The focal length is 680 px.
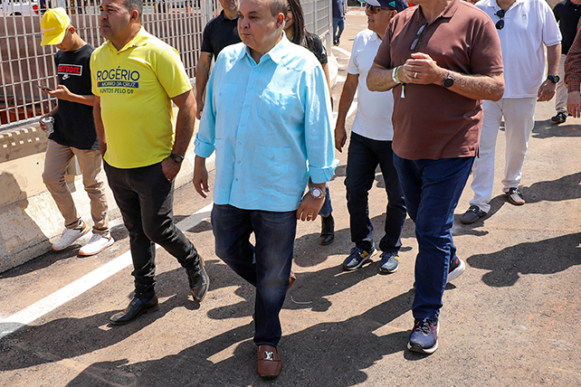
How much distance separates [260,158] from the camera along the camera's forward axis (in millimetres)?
3326

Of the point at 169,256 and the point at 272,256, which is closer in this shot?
the point at 272,256

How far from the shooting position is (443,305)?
4314 millimetres

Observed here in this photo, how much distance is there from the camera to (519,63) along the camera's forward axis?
5.79 meters

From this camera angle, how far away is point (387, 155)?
185 inches

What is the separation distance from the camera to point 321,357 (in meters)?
3.69

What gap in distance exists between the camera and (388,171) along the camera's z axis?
187 inches

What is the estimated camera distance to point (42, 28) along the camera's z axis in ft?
15.5

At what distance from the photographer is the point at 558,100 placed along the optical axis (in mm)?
10124

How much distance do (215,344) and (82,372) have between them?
2.42ft

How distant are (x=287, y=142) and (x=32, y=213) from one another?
271cm

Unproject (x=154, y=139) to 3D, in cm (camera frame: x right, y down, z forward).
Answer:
(-80, -31, 389)

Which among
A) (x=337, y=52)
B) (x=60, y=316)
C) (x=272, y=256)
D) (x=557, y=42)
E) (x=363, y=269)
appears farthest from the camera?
(x=337, y=52)

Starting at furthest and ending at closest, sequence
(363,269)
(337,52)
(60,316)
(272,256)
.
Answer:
1. (337,52)
2. (363,269)
3. (60,316)
4. (272,256)

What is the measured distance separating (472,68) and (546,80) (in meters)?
2.65

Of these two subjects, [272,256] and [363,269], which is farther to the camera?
[363,269]

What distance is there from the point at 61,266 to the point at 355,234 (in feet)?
7.07

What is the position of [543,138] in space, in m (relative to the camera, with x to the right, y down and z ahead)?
(3.21, -0.71, 8.90)

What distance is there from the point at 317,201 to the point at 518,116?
10.8ft

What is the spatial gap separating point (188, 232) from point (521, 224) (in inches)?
108

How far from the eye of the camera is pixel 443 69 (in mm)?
3527

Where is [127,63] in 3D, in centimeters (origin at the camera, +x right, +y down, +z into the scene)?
(-94, -75, 382)

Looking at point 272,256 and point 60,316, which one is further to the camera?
point 60,316
